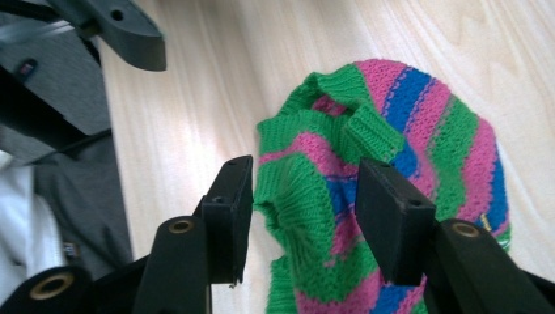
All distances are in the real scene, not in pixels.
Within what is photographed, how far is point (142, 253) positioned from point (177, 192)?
1.64 inches

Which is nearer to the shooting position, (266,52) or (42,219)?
(266,52)

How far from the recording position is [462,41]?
0.598 feet

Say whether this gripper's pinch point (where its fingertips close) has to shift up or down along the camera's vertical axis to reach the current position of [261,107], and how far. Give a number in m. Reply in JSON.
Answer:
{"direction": "up", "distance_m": 0.039}

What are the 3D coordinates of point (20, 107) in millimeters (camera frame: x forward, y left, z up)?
(361, 328, 62)

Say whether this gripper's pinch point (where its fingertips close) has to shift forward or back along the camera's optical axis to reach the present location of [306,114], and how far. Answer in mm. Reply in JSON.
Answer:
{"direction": "forward", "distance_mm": 22}

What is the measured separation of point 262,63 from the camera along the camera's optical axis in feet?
0.64

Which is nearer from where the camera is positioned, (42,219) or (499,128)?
(499,128)

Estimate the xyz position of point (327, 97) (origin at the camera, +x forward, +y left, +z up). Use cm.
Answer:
(15.1, -2.7, 3.1)

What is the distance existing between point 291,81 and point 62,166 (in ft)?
0.89

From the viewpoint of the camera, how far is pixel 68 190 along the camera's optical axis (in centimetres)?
29.1

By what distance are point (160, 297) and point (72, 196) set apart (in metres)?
0.31

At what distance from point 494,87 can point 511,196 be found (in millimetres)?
67

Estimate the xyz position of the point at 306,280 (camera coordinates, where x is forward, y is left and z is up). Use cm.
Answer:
(11.3, -1.2, -4.9)

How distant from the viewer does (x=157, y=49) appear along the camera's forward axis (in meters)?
0.08

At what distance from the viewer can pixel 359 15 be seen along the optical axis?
7.73 inches

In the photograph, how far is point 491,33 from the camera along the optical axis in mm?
181

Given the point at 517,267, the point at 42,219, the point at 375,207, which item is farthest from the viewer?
the point at 42,219

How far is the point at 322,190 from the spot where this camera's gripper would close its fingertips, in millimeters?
13

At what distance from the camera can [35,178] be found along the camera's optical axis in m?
0.30

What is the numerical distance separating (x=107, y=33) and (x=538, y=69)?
0.23m

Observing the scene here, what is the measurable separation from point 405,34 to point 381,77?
62mm

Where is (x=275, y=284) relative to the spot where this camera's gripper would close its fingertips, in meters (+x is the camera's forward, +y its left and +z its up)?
(0.026, 0.010, -0.056)

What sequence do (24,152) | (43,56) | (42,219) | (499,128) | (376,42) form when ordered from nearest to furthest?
1. (499,128)
2. (376,42)
3. (42,219)
4. (24,152)
5. (43,56)

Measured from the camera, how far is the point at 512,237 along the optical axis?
0.500ft

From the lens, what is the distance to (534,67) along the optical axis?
0.17 metres
